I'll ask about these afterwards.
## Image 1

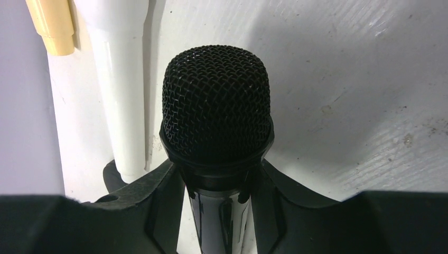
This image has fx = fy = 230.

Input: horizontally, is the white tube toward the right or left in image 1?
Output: left
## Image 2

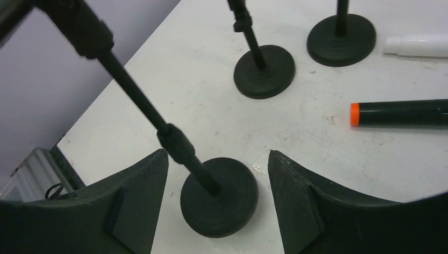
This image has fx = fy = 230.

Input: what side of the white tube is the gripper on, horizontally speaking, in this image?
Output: left
